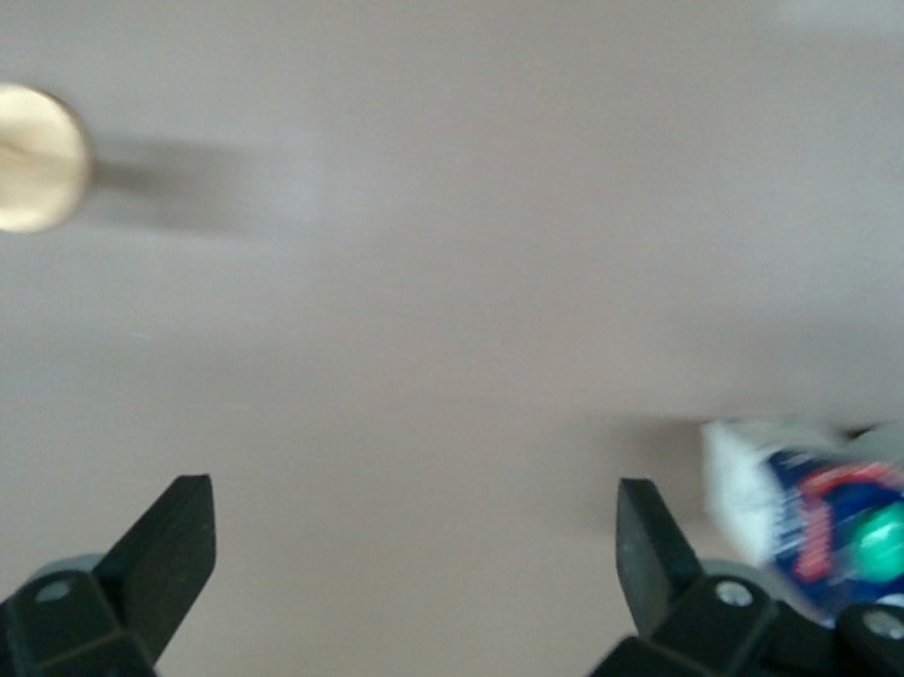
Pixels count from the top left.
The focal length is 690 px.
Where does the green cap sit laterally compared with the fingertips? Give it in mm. Right: 237 mm.
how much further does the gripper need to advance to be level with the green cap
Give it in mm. 187 mm.
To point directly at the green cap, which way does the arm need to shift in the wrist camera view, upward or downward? Down.
